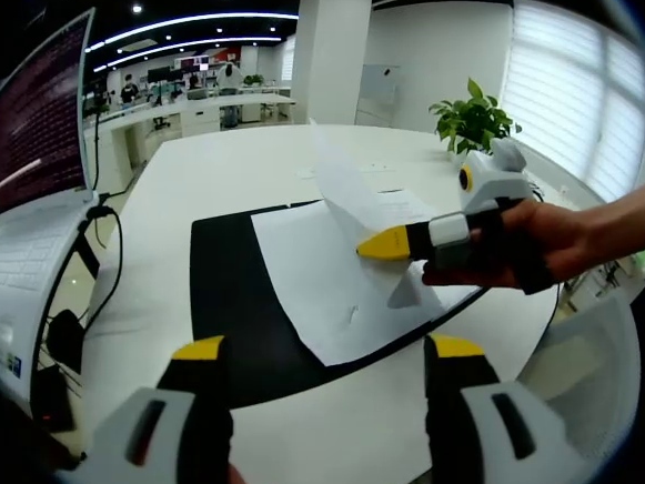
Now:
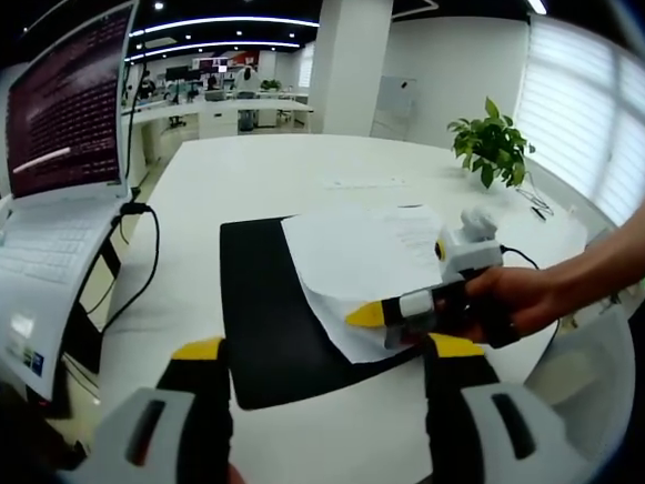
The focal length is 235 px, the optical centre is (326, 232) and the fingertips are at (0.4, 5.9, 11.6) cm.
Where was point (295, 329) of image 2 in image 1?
[276, 325]
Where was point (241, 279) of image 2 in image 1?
[210, 276]
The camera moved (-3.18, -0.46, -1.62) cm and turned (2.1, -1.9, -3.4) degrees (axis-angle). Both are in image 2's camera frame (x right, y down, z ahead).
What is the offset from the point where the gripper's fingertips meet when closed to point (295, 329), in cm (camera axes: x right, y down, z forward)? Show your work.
In image 1: (276, 325)
Lens distortion: too large to triangulate
Depth by eye ≈ 25.9 cm
Right of the camera ≈ -3.6 cm
Down from the camera ≈ 11.4 cm
From the fingertips = (right, down, depth) - fingertips = (-3.6, 11.4, 25.9) - (0.4, 5.9, 11.6) = (-4.0, 5.5, 14.3) cm
If I closed now, would that point be between the fingertips? no
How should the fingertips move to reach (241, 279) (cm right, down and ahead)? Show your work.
In image 1: (210, 276)
Lens distortion: too large to triangulate
Depth by eye ≈ 30.9 cm
Right of the camera ≈ -11.9 cm
Down from the camera ≈ 6.5 cm
From the fingertips = (right, down, depth) - fingertips = (-11.9, 6.5, 30.9) - (0.4, 5.9, 11.6) = (-12.3, 0.6, 19.3) cm
If I closed now, would that point be between the fingertips? no
